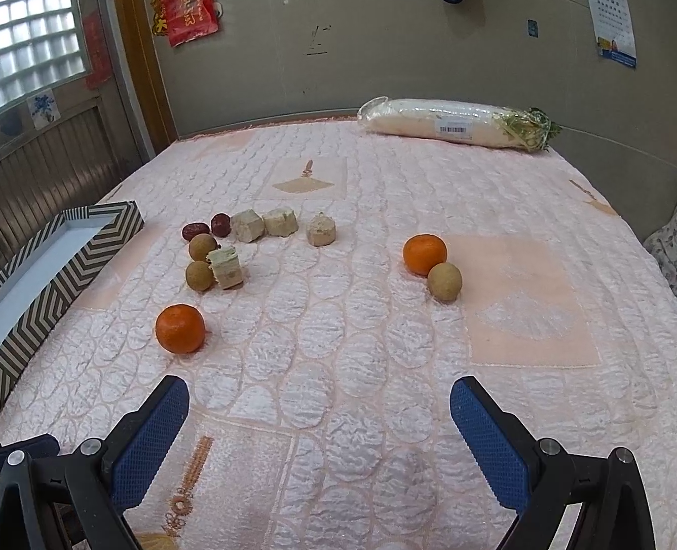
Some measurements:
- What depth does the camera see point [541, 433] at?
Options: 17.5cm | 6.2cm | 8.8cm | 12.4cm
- 12.4cm
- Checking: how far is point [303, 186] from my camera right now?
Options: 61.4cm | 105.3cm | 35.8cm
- 35.8cm
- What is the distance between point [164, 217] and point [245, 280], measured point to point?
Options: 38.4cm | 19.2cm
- 19.2cm
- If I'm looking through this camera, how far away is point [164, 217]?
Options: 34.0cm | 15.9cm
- 34.0cm
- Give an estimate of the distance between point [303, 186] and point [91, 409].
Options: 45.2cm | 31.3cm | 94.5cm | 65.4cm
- 31.3cm
